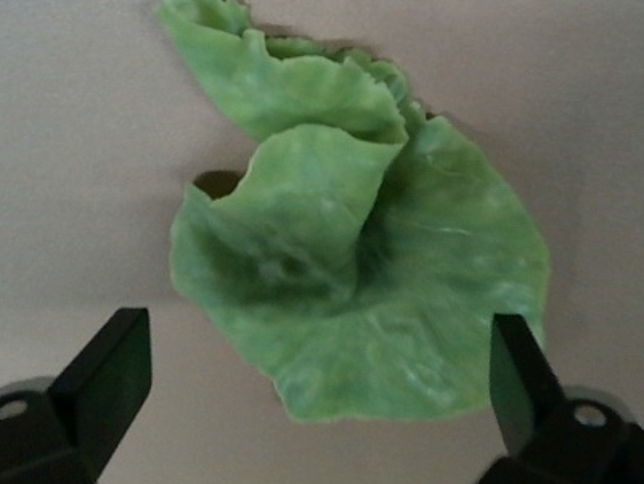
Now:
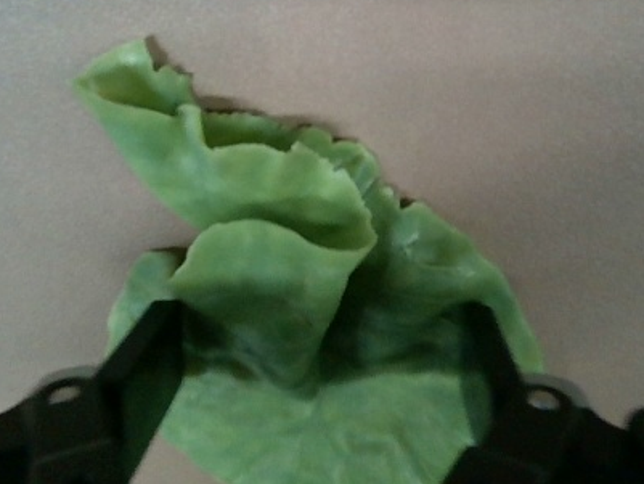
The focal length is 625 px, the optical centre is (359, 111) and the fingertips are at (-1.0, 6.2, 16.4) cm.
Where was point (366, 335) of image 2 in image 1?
[394, 229]
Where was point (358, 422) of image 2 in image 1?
[389, 305]
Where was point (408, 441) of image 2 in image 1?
[431, 323]
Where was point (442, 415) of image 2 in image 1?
[461, 299]
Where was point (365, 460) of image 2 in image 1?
[394, 338]
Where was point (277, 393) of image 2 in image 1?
[321, 279]
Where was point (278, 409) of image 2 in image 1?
[322, 294]
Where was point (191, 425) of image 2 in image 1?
[249, 314]
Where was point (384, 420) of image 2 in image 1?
[411, 305]
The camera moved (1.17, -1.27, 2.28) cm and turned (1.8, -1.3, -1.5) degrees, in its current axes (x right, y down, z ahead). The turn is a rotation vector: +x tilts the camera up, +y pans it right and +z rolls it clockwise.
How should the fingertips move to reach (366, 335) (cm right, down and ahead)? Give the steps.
Match in image 1: (394, 229)
Lens distortion: small
With the camera's turn undone = (394, 229) rotated by (-1.8, 1.3, 1.5) degrees = (405, 251)
Parallax in y = 251 - 335 = -84 px
Pixels from centre = 251 - 111 = 140 px
Depth = (focal length · move down - pixels from centre · move ahead) / parallax = (625 · (-1.27) - 140 · 2.28) / (-84) = (-793.75 - 319.2) / (-84) = -1112.95 / (-84) = 13.2 cm
Right of the camera = (x - centre x) · depth / focal length = (366 - 359) · 13.2 / 625 = 0.1 cm
Down from the camera = (y - centre y) · depth / focal length = (335 - 111) · 13.2 / 625 = 4.7 cm
Offset = (right, down, depth) - fingertips = (0.1, 4.7, 13.2) - (-1.0, 6.2, 16.4) = (1.1, -1.5, -3.2) cm
Is that point where the fingertips would close? maybe
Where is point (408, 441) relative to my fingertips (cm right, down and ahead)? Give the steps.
Match in image 1: (431, 323)
Lens distortion: small
With the camera's turn undone = (431, 323) rotated by (-1.8, 1.3, 1.5) degrees = (440, 348)
Parallax in y = 348 - 441 = -93 px
Pixels from centre = 348 - 111 = 237 px
Depth = (focal length · move down - pixels from centre · move ahead) / parallax = (625 · (-1.27) - 237 · 2.28) / (-93) = (-793.75 - 540.36) / (-93) = -1334.11 / (-93) = 14.3 cm
Right of the camera = (x - centre x) · depth / focal length = (408 - 359) · 14.3 / 625 = 1.1 cm
Down from the camera = (y - centre y) · depth / focal length = (441 - 111) · 14.3 / 625 = 7.6 cm
Offset = (right, down, depth) - fingertips = (1.1, 7.6, 14.3) - (-1.0, 6.2, 16.4) = (2.1, 1.4, -2.1) cm
Is that point where the fingertips would close? maybe
